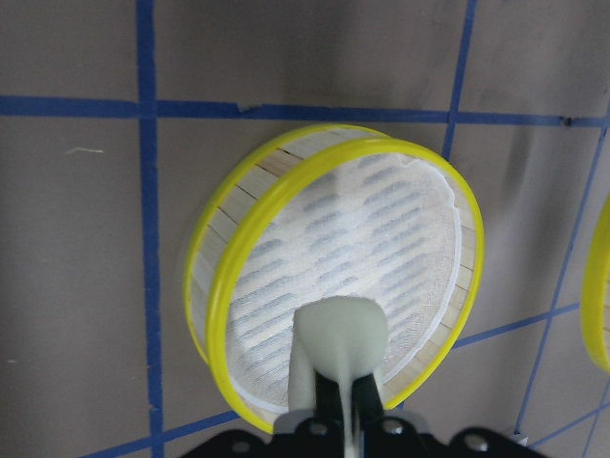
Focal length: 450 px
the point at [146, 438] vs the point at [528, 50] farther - the point at [528, 50]
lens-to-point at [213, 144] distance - 261 millimeters
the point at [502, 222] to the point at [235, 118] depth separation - 165 millimeters
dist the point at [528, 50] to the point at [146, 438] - 417 millimeters
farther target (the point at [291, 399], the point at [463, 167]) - the point at [463, 167]
